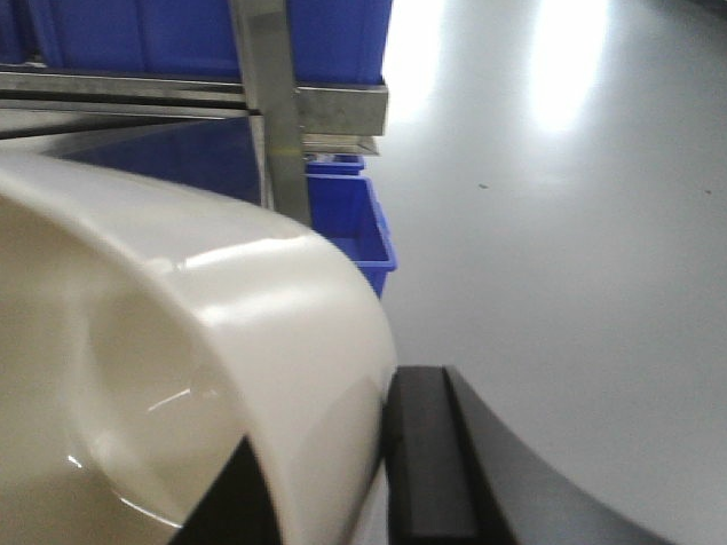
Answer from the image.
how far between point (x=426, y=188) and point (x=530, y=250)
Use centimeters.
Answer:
45 cm
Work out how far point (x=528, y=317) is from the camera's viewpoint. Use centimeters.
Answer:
146 cm
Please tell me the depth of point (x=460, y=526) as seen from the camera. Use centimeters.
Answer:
8 cm
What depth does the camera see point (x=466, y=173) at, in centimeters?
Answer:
200 cm
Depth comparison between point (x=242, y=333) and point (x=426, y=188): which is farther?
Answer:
point (x=426, y=188)
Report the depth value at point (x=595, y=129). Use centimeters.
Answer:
220 cm
